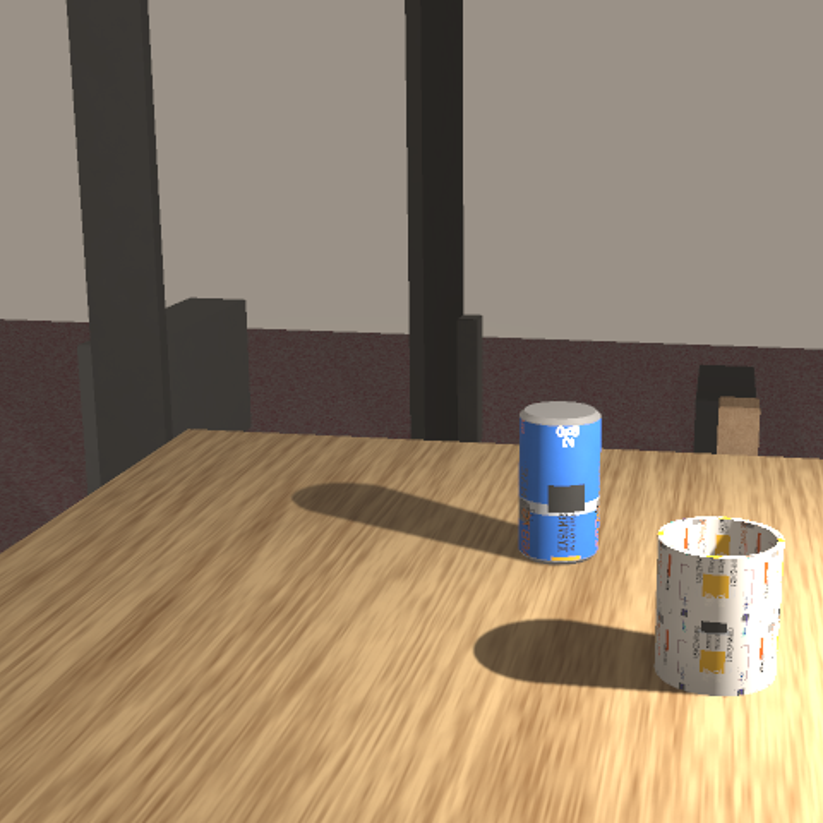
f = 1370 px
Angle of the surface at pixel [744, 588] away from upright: 0°
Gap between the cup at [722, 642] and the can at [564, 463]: 171 millimetres
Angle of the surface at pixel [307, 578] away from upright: 90°
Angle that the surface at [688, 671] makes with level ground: 89°
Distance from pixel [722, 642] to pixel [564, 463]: 255 millimetres
